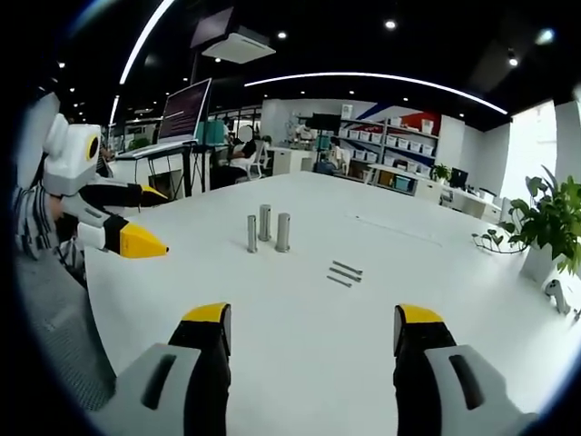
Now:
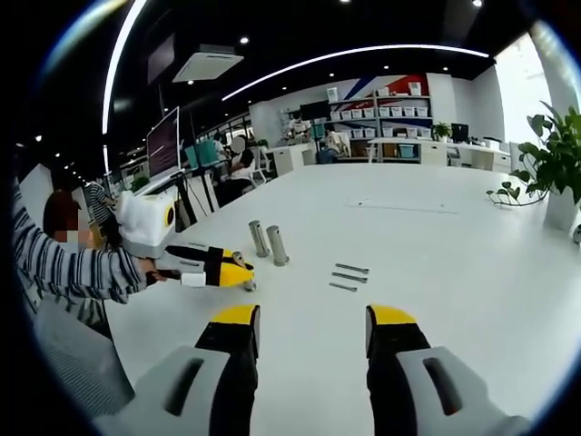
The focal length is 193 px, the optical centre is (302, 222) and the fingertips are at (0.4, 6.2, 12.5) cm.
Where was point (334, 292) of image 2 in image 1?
[330, 285]
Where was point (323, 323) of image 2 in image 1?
[320, 309]
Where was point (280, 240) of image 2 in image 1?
[287, 227]
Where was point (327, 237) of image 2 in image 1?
[326, 237]
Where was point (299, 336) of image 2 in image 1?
[296, 317]
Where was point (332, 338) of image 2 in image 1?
[328, 323]
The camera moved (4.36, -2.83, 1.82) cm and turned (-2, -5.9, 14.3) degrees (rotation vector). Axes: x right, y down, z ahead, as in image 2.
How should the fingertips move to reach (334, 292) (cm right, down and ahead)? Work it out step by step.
Same point in image 1: (330, 285)
Lens distortion: small
Corrected for the turn = (330, 285) rotated by (2, 5.9, -14.3) degrees = (364, 268)
Parallax in x = 364 − 334 = 30 px
Pixels from centre = 364 − 302 = 62 px
Depth = (focal length × move right − pixels from centre × move ahead) / parallax = (193 × 4.36 − 62 × 1.82) / 30 = (841.48 − 112.84) / 30 = 728.64 / 30 = 24.3 cm
Right of the camera ≈ 4.3 cm
Down from the camera ≈ 9.4 cm
Offset = (right, down, depth) − fingertips = (4.3, 9.4, 24.3) − (0.4, 6.2, 12.5) = (3.9, 3.2, 11.8) cm
Is that point where the fingertips would close? no
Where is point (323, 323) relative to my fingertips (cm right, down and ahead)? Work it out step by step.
Same point in image 1: (320, 309)
Lens distortion: small
Corrected for the turn = (320, 309) rotated by (2, 5.9, -14.3) degrees = (360, 293)
Parallax in x = 360 − 323 = 37 px
Pixels from centre = 360 − 302 = 58 px
Depth = (focal length × move right − pixels from centre × move ahead) / parallax = (193 × 4.36 − 58 × 1.82) / 37 = (841.48 − 105.56) / 37 = 735.92 / 37 = 19.9 cm
Right of the camera ≈ 2.5 cm
Down from the camera ≈ 11.7 cm
Offset = (right, down, depth) − fingertips = (2.5, 11.7, 19.9) − (0.4, 6.2, 12.5) = (2.1, 5.5, 7.4) cm
Is that point where the fingertips would close? no
